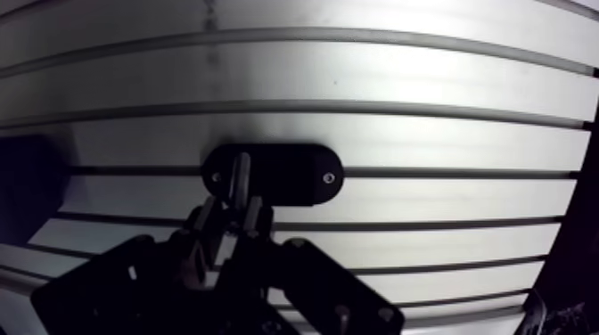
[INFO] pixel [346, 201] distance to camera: 26.6 cm.
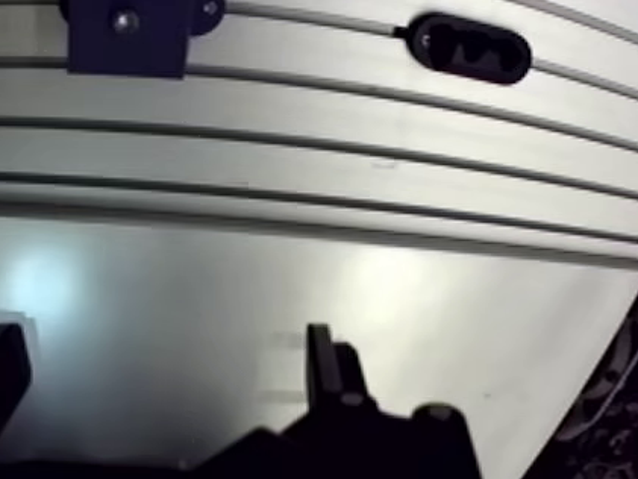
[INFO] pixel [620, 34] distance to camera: 44.2 cm.
